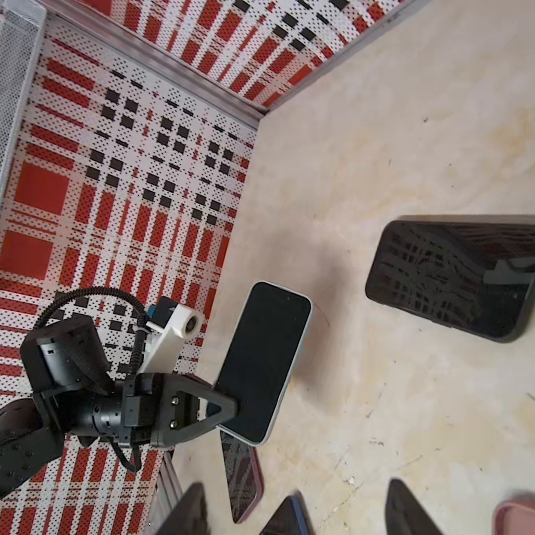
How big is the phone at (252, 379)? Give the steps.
Actual size ≈ 15.0 cm
Opposite edges: (232, 435), (286, 289)
Size in the image = √((286 - 232)² + (435 - 289)²) = 156 px
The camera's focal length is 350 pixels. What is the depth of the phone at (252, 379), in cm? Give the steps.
Depth = focal length × actual size / size in the image = 350 × 15.0 / 156 = 33.7 cm
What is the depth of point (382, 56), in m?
0.421
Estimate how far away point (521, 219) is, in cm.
24.1
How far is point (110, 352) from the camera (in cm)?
71.4
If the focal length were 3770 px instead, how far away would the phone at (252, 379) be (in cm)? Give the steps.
Depth = focal length × actual size / size in the image = 3770 × 15.0 / 156 = 362.5 cm
